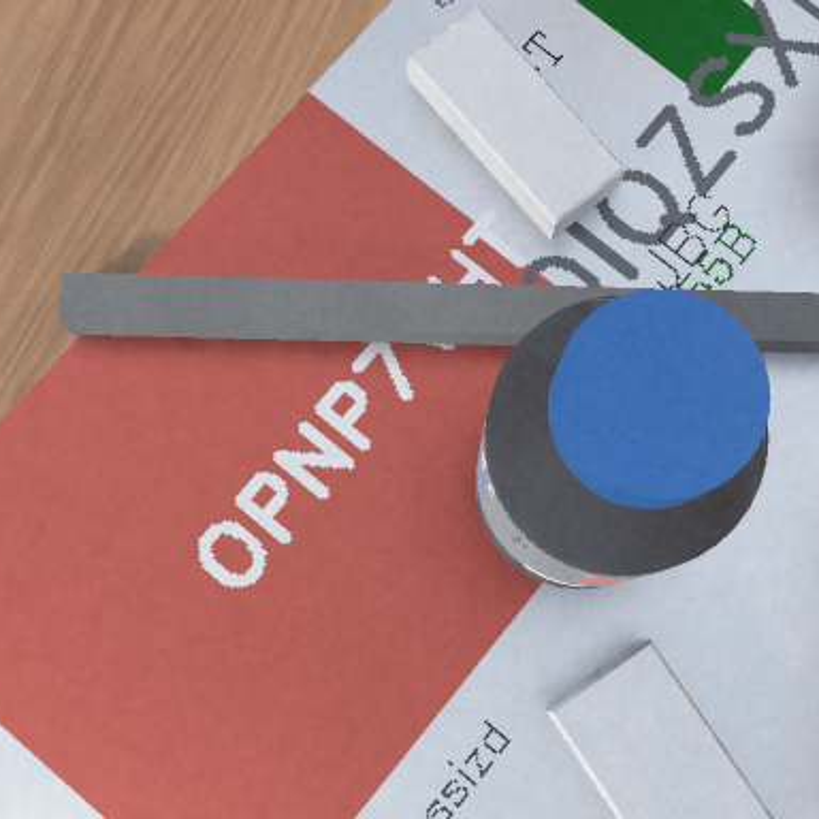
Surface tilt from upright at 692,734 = 90°
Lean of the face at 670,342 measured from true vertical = 90°
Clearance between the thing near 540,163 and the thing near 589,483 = 3 cm
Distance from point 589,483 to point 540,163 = 12 cm
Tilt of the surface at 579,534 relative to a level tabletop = 62°
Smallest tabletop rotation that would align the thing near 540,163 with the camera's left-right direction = 51°
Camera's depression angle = 79°
